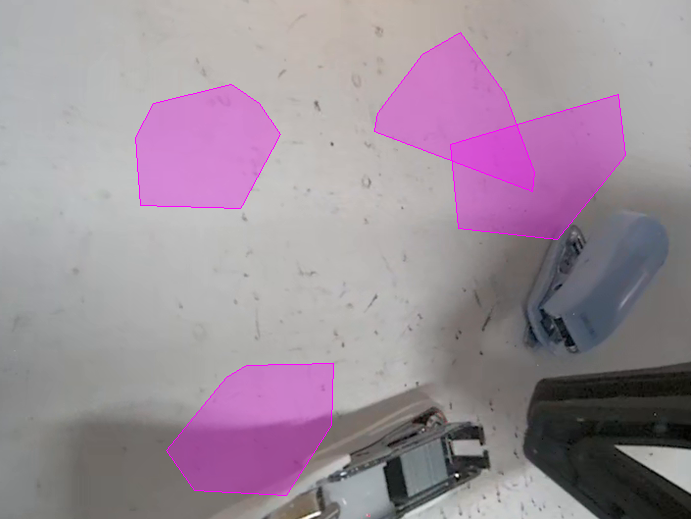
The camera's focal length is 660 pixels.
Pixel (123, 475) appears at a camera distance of 13.5 cm.
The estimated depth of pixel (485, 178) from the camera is 24.7 cm.
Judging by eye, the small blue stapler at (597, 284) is 23.4 cm from the camera.
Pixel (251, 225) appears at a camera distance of 17.0 cm.
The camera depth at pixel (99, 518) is 13.0 cm.
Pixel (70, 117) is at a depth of 14.4 cm.
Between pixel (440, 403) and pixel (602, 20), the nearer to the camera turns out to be pixel (440, 403).
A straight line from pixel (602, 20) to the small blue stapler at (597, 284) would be 16.6 cm long.
